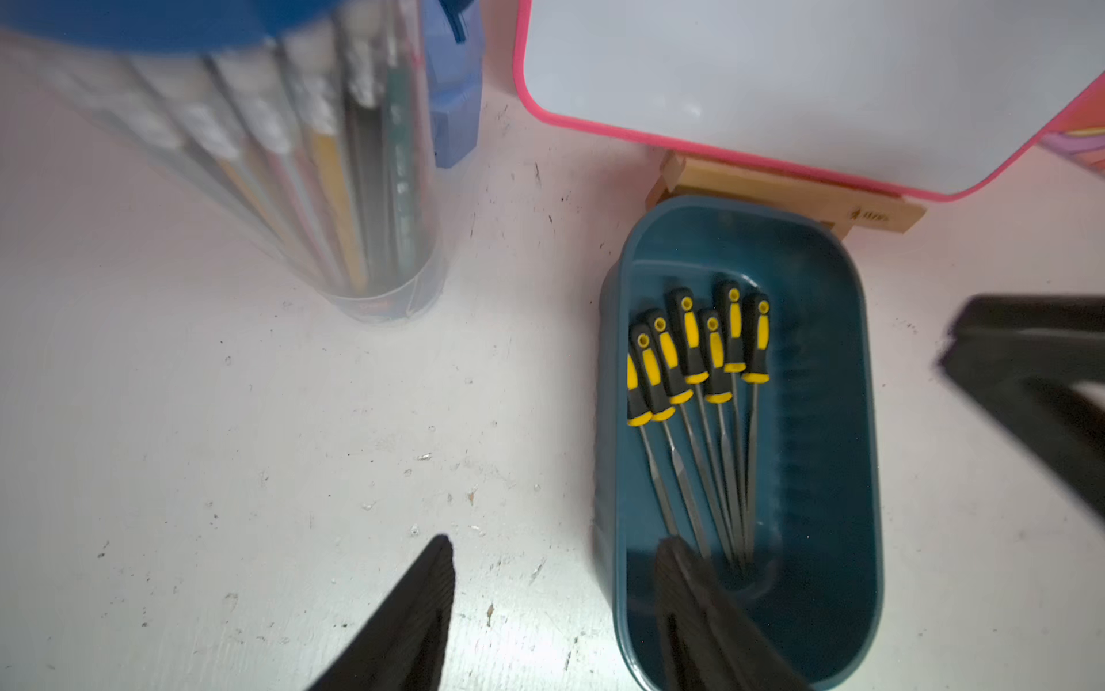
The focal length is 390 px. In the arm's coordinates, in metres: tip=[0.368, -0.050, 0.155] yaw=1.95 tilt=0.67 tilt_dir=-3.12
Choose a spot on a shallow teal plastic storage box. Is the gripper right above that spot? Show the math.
Shallow teal plastic storage box: pixel (811, 596)
Spot straight below the gripper: (490, 468)
Gap right in the picture ≈ 0.193 m
Gap up in the picture ≈ -0.075 m
Picture right, in the arm's axes = (cos(yaw), sin(yaw)) = (cos(1.95), sin(1.95)) = (-0.370, 0.929)
Picture up, in the arm's axes = (-sin(yaw), cos(yaw)) = (-0.929, -0.370)
Move = gap right × picture right + gap up × picture up = 0.193 × (-0.370, 0.929) + (-0.075) × (-0.929, -0.370) = (-0.002, 0.207) m
Goal = tip + move = (0.368, -0.050) + (-0.002, 0.207) = (0.366, 0.157) m
Length of the move = √((-0.002)² + 0.207²) = 0.207 m
Lined up (within 0.02 m)? 0.207 ≥ 0.02, so no
